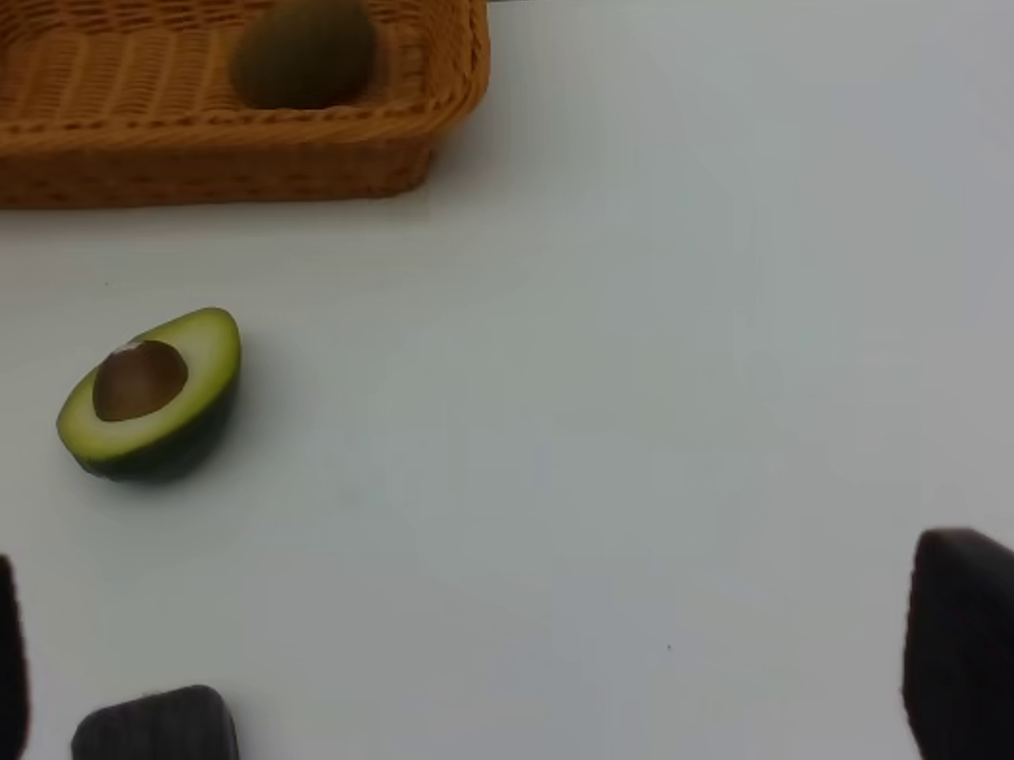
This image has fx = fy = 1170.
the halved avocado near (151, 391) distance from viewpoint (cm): 43.8
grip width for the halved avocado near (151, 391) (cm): 5.4
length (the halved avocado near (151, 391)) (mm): 78
